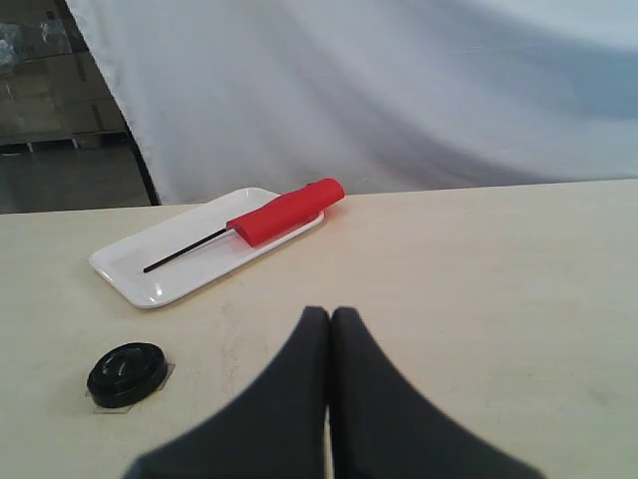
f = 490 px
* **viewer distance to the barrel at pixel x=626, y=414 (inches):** not in this picture
* **the tray at pixel x=129, y=268 distance from lens (inches):** 23.6
* **range to the red flag (inches):** 24.2
